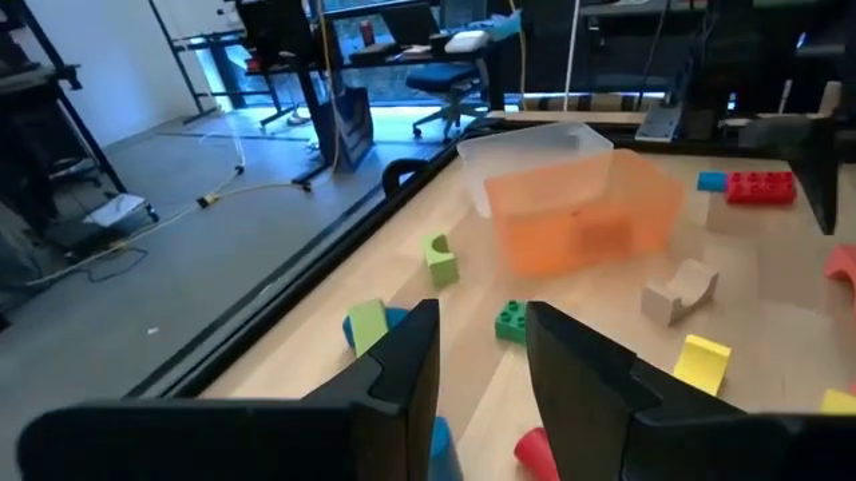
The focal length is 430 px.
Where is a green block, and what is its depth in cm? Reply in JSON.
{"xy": [510, 322], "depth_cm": 38.5}
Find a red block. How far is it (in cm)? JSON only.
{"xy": [756, 187], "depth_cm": 49.4}
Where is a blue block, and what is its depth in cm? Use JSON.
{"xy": [712, 179], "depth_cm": 53.8}
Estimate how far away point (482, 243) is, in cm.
53.0
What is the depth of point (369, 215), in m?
0.598
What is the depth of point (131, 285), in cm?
223.0
